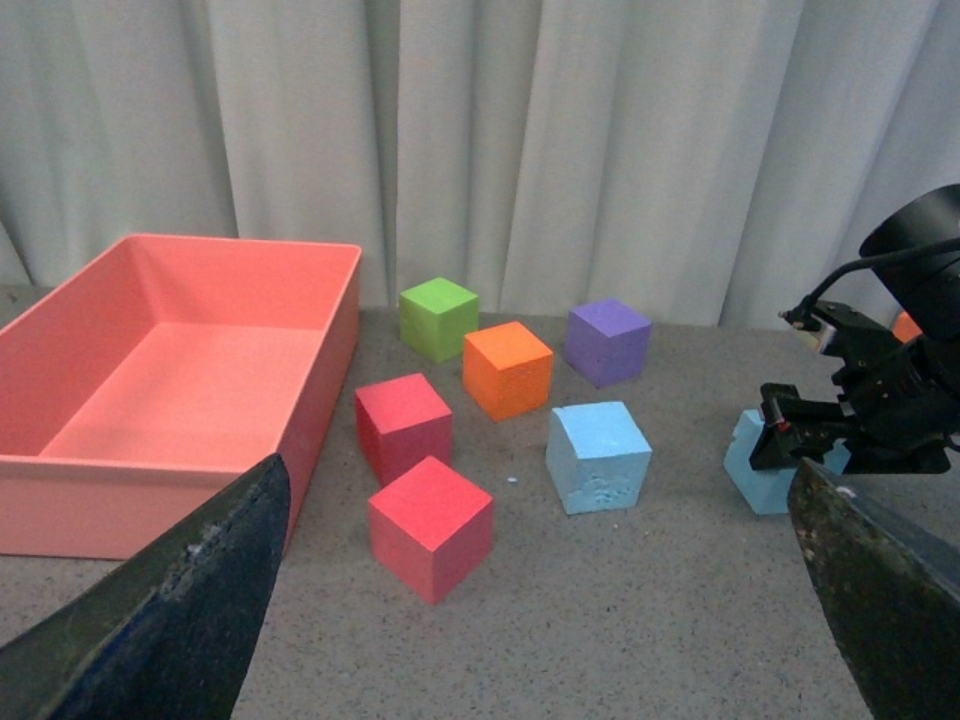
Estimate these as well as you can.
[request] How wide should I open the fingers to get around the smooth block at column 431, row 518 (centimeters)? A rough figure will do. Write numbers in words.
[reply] eight centimetres
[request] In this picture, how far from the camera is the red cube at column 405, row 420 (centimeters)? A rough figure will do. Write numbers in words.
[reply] forty-five centimetres
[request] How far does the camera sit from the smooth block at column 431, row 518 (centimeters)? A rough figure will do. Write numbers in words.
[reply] thirty-eight centimetres
